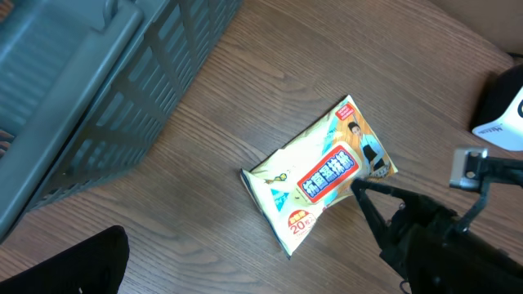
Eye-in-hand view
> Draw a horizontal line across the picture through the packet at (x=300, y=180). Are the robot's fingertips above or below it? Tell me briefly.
The robot's fingertips appear below the packet at (x=300, y=180) in the picture.
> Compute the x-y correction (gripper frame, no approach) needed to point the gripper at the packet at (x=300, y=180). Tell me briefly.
Go 54 mm to the right and 134 mm down.
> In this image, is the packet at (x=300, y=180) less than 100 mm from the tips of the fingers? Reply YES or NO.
NO.
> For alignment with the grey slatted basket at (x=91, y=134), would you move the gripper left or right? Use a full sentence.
Compared with the jaws, the grey slatted basket at (x=91, y=134) is off to the left.
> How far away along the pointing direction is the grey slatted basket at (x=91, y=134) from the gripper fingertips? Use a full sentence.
The fingertips would come level with the grey slatted basket at (x=91, y=134) after a forward move of 81 mm.
